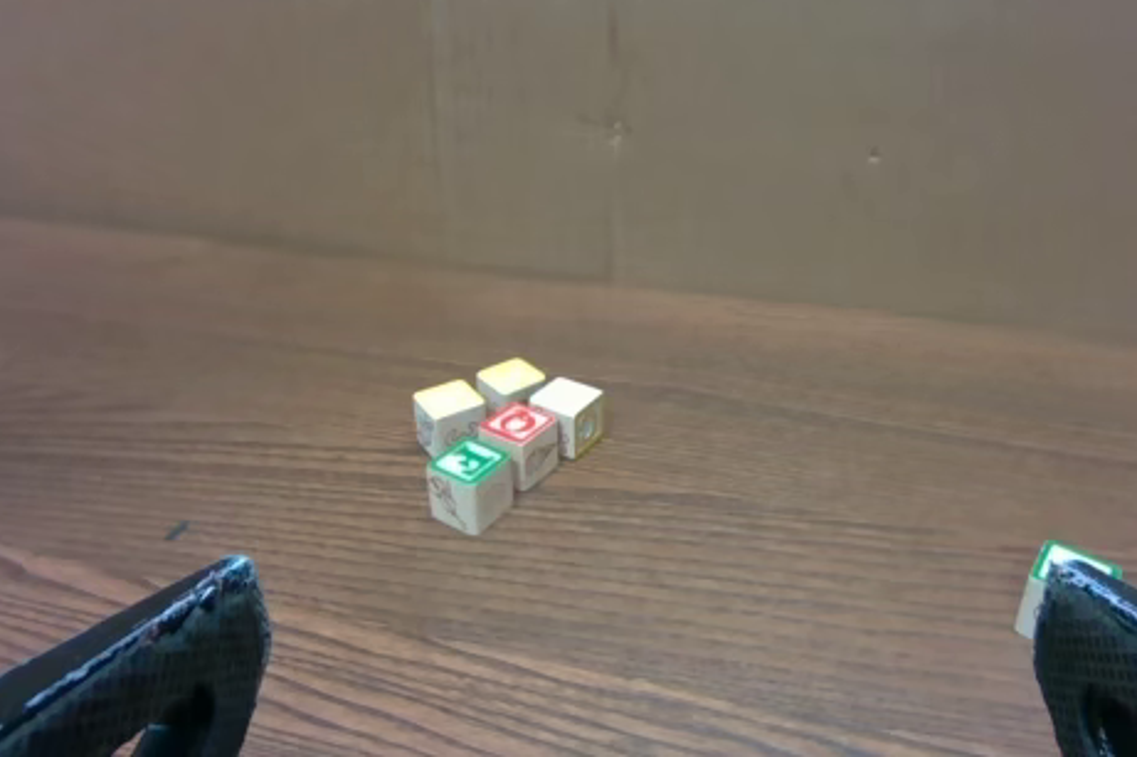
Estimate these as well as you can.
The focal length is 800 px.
- Across, is the white block @ (469, 472) bigger than 1in?
1. Yes 2. No
- 1
- Checking: how far is the white block @ (469, 472) from my camera right now?
1. 14.7in 2. 26.9in 3. 49.2in 4. 8.1in
- 1
